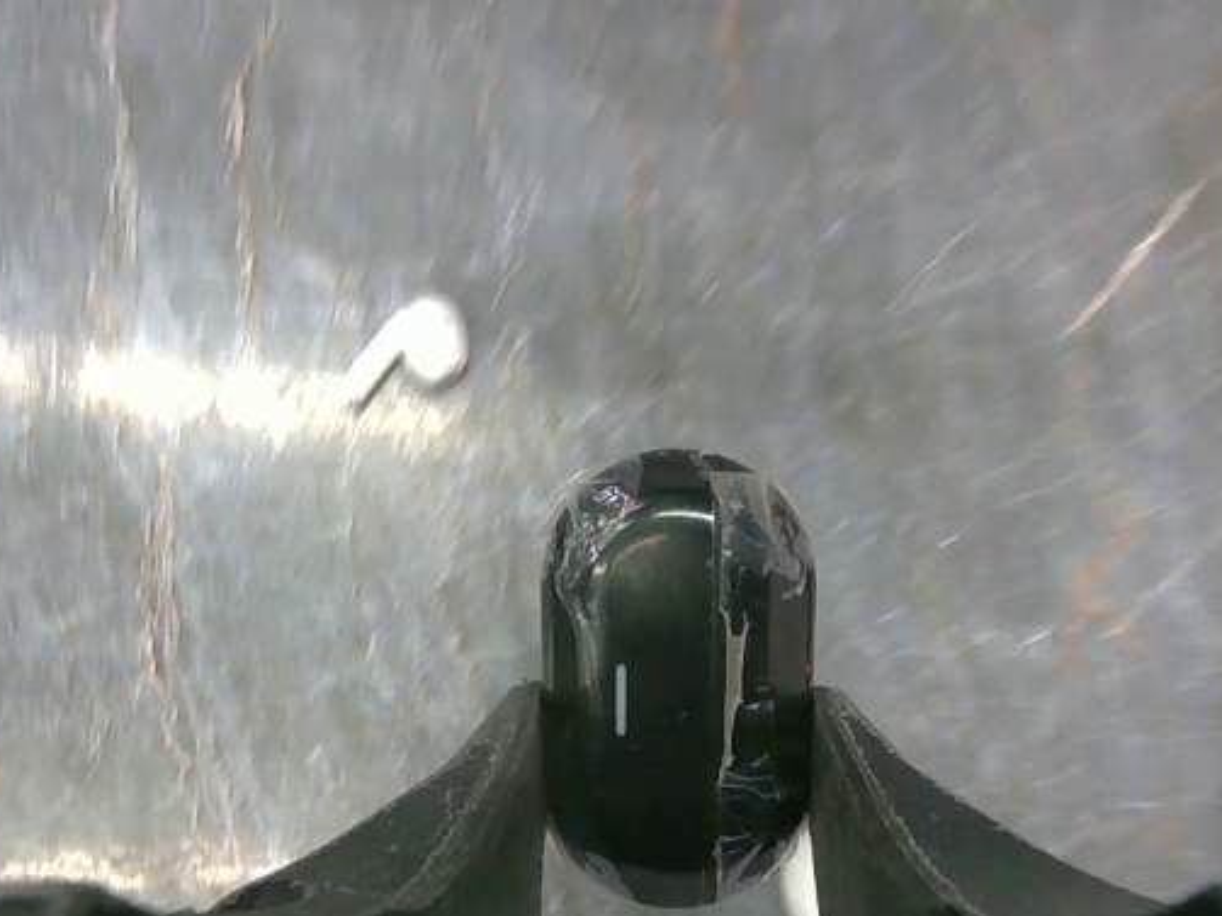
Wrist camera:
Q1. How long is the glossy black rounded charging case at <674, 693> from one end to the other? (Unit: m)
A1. 0.066 meters

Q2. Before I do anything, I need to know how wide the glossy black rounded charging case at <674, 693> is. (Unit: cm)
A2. 3.8 centimeters

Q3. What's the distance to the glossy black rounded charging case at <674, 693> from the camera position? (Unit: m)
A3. 0.127 meters

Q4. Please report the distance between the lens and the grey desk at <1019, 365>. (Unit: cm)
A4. 27.0 centimeters

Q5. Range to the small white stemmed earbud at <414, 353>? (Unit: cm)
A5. 21.5 centimeters

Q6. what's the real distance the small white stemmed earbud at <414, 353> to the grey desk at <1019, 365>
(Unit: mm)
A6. 166 millimeters

